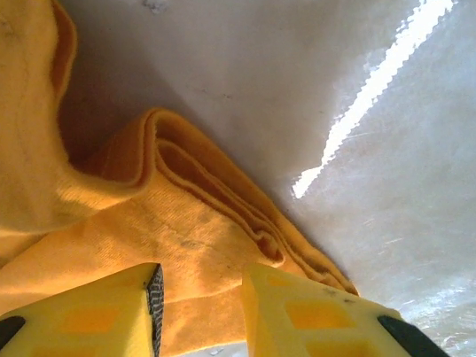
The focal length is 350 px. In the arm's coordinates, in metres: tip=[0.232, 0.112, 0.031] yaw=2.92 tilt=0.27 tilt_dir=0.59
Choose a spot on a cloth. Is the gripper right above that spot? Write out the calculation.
Cloth: at (159, 197)
Going straight down, the gripper lands at: (208, 245)
Gap right in the image ≈ -0.014 m
Gap up in the image ≈ 0.016 m
Image right, in the arm's axes = (cos(yaw), sin(yaw)) = (cos(2.92), sin(2.92)) = (-0.976, 0.220)
Image up, in the arm's axes = (-sin(yaw), cos(yaw)) = (-0.220, -0.976)
Move = gap right × image right + gap up × image up = -0.014 × (-0.976, 0.220) + 0.016 × (-0.220, -0.976) = (0.010, -0.019) m
Goal = tip + move = (0.232, 0.112) + (0.010, -0.019) = (0.242, 0.093) m
Distance to move = √(0.010² + (-0.019)²) = 0.021 m
Lined up (within 0.02 m)? 0.021 ≥ 0.02, so no
